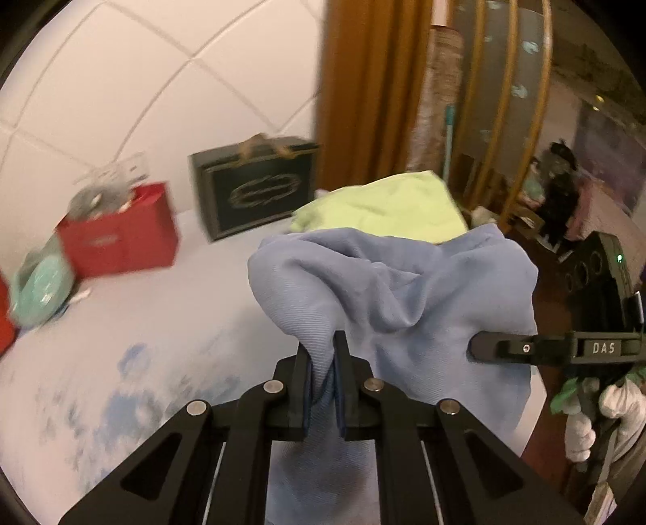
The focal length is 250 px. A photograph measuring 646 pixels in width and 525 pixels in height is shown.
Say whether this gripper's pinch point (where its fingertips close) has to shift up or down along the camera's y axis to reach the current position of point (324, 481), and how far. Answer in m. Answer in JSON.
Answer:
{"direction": "down", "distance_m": 0.055}

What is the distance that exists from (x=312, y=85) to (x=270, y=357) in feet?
2.99

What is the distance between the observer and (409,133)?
962mm

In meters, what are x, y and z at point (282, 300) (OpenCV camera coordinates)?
(-0.016, 0.011, 0.108)

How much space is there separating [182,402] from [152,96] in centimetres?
75.8

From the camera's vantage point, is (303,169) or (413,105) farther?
(413,105)

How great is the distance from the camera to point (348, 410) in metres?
0.07

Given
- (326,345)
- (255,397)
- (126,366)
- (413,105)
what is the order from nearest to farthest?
(255,397) < (326,345) < (126,366) < (413,105)

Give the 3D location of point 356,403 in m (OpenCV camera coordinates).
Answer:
(0.012, 0.042, 0.074)

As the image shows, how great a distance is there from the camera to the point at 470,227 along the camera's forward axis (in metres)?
1.30

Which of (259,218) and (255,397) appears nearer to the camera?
(255,397)

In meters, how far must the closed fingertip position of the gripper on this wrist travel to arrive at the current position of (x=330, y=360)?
0.03

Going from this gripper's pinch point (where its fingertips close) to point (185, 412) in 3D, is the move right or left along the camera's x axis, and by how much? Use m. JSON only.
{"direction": "left", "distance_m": 0.042}

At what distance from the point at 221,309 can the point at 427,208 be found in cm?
36.4

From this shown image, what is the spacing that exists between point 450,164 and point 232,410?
1.57m

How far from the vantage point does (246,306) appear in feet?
1.25

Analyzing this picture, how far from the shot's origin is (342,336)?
10.6cm

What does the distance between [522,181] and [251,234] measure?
1.39m

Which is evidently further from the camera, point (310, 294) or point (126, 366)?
point (126, 366)

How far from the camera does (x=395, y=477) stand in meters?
0.04

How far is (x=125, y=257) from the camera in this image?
389 mm

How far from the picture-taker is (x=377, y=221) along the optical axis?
1.130 feet

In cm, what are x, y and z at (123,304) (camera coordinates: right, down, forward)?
(-35.4, 5.4, 34.7)

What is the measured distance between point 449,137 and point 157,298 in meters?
1.42

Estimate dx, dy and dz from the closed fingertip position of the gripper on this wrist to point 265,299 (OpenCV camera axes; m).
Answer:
(-0.025, -0.023, -0.018)

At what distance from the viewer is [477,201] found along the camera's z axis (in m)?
1.27

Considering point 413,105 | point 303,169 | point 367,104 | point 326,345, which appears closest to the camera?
point 326,345
